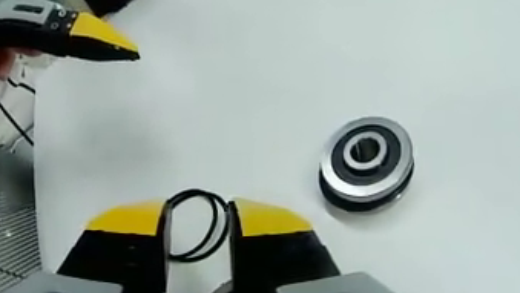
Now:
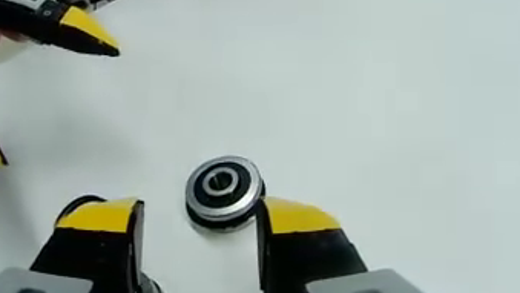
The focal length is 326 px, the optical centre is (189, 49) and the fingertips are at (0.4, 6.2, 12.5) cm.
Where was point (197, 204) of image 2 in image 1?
[337, 181]
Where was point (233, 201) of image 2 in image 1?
[382, 176]
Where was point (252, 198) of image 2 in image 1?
[403, 171]
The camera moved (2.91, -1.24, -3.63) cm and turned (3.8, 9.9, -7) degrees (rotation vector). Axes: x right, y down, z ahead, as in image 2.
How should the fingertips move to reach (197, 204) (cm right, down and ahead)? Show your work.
Match in image 1: (337, 181)
Lens distortion: too large to triangulate
Depth by eye ≈ 15.8 cm
Right of the camera ≈ 0.4 cm
Down from the camera ≈ 8.2 cm
Offset = (right, down, depth) − fingertips = (0.4, 8.2, 15.8) − (0.4, 6.2, 12.5) = (0.0, 2.0, 3.3) cm
Between the fingers? no
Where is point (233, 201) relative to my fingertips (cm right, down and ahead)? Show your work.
Match in image 1: (382, 176)
Lens distortion: too large to triangulate
Depth by eye ≈ 15.2 cm
Right of the camera ≈ 2.3 cm
Down from the camera ≈ 7.8 cm
Offset = (right, down, depth) − fingertips = (2.3, 7.8, 15.2) − (0.4, 6.2, 12.5) = (1.9, 1.6, 2.7) cm
Between the fingers? no
